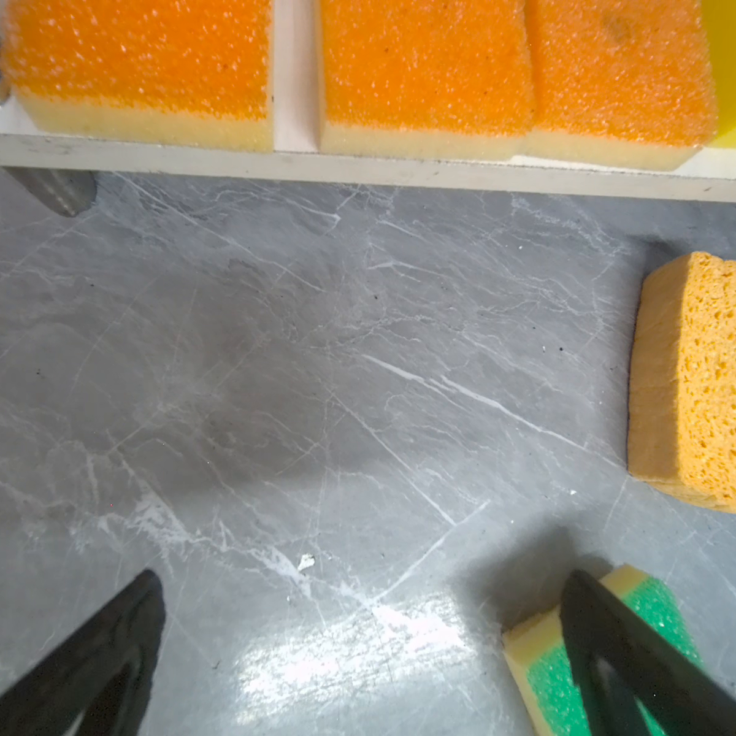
With respect to the green-topped sponge at (536, 652), the fingertips show up on the left side of the frame.
The photo shows the green-topped sponge at (536, 652), relative to the orange sponge at (425, 67), on the right.
Looking at the gripper, you'd find the orange-topped sponge at (131, 70) off to the left in this shot.
